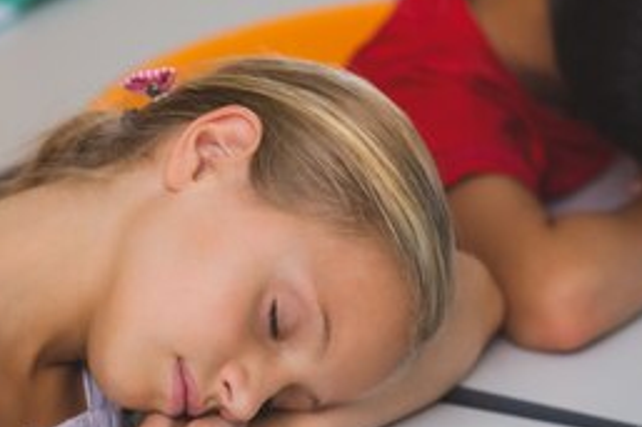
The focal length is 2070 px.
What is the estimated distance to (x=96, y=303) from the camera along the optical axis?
1306 millimetres

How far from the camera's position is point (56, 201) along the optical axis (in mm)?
1329

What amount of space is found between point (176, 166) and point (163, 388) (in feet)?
0.47

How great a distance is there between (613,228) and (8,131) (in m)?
0.66

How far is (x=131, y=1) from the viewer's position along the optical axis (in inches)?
98.1

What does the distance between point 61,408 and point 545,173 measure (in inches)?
25.3

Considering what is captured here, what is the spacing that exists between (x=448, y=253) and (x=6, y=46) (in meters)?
1.09

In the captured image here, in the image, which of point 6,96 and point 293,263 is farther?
point 6,96

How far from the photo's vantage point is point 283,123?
4.29 ft

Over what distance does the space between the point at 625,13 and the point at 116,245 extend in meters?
0.57

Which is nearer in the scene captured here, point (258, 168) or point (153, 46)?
point (258, 168)

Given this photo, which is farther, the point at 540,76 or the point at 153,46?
the point at 153,46

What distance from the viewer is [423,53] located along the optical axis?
5.99ft

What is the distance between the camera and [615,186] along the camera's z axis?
1.89m

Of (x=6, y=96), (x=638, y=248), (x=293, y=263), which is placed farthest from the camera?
(x=6, y=96)

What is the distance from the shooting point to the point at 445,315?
1368mm

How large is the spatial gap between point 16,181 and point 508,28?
62 cm

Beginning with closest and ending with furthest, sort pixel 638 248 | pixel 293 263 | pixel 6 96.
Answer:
pixel 293 263 < pixel 638 248 < pixel 6 96

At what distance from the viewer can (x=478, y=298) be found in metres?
1.54

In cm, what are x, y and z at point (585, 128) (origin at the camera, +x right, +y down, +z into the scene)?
(24, -8, 188)

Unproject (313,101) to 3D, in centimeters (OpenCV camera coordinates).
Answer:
(0, -7, 133)

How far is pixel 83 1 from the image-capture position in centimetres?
249

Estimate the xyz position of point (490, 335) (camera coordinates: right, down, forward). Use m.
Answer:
(0.13, 0.09, 1.57)
